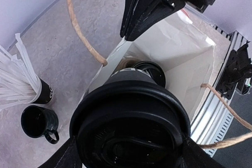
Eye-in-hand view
<question>Gripper needs to face the takeout coffee cup at (130, 128). What's the shift across and up/down?</question>
<answer>Right 1 mm and up 22 mm.</answer>
